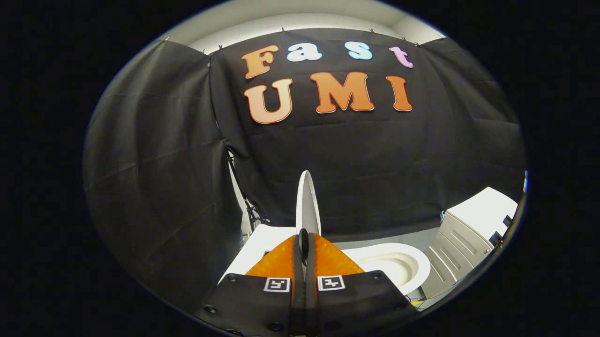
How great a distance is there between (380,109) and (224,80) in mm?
1220

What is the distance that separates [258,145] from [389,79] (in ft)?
3.91

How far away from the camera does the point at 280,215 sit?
140.1 centimetres

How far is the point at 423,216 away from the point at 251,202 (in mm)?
1696

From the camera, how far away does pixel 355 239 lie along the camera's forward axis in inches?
52.79

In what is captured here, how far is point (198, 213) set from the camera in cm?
76.0

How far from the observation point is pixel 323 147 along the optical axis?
1.05 m

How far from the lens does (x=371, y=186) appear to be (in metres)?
1.11

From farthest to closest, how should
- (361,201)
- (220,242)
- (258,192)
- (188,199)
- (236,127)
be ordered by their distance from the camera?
(258,192), (361,201), (236,127), (220,242), (188,199)

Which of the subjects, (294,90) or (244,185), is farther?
(244,185)

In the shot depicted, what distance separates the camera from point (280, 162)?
1.15 m

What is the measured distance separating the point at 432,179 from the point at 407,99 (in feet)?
2.65

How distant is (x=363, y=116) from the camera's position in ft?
3.07

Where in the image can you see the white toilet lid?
[308,199]

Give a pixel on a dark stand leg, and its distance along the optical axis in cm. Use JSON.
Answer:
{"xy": [243, 196], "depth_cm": 128.3}

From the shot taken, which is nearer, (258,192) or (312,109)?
(312,109)

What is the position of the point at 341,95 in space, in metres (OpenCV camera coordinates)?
(0.250, -0.625, 0.897)

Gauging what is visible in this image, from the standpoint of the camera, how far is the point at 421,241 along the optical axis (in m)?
1.05

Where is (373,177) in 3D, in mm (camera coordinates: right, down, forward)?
(520, 24, 1087)
